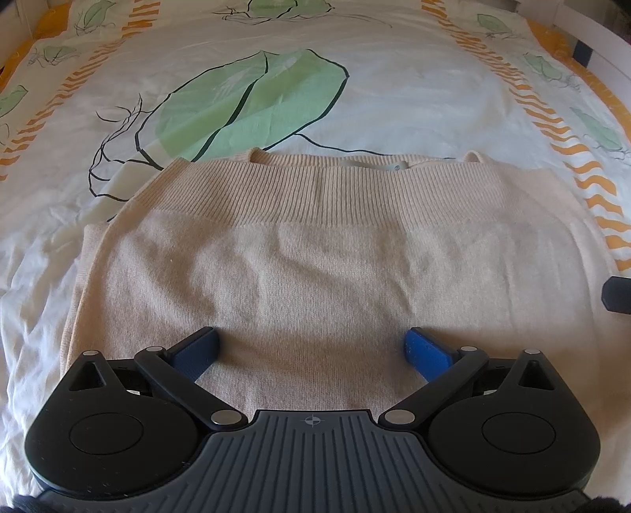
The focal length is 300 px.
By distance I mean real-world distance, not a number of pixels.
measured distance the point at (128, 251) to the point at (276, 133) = 146 mm
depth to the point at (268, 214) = 170 mm
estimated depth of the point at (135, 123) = 257 mm
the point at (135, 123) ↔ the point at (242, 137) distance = 153 mm
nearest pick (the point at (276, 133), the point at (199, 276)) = The point at (199, 276)
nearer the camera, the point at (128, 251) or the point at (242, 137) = The point at (128, 251)
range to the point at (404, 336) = 125 mm
